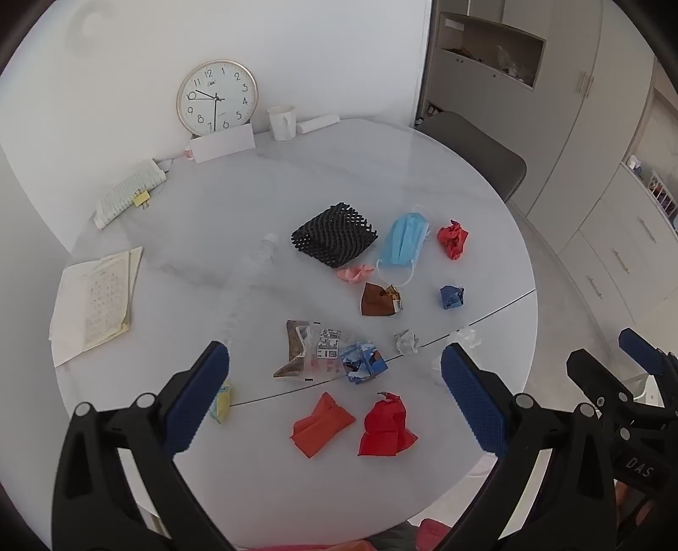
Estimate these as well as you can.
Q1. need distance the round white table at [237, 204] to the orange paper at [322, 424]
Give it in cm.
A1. 48.3cm

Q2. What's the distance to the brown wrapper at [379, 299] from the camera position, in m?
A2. 0.401m

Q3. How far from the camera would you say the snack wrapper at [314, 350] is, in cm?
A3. 31.9cm

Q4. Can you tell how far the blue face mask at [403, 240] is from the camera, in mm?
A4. 436mm

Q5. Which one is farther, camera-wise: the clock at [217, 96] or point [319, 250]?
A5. the clock at [217, 96]

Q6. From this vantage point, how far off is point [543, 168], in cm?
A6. 128.9cm

